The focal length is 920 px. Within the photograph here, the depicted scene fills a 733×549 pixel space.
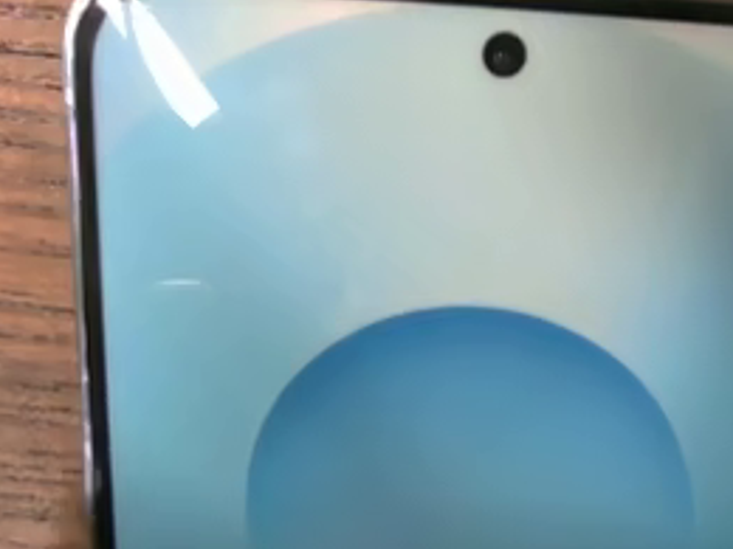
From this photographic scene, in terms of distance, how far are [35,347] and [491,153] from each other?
4.9 cm

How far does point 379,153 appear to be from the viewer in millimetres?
80

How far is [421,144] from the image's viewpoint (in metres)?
0.079

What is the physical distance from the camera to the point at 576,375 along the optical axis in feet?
0.269

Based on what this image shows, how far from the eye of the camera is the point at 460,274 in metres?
0.081

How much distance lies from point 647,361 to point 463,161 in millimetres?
25

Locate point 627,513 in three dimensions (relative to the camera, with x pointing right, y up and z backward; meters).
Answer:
(0.025, -0.023, -0.085)

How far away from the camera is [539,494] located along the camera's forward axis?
3.35 inches

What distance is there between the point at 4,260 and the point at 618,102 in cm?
5.9

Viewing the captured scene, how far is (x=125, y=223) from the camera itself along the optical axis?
0.084 m

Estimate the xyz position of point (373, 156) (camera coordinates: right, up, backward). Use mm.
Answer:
(1, 10, -80)

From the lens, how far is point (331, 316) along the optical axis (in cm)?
8.3

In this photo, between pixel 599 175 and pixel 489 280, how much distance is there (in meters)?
0.013

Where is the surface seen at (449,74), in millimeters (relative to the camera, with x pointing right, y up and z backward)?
(7, 17, -78)

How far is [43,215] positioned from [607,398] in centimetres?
5.5

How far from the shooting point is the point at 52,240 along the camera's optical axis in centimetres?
9.0

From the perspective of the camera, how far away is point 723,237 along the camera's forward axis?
78 mm
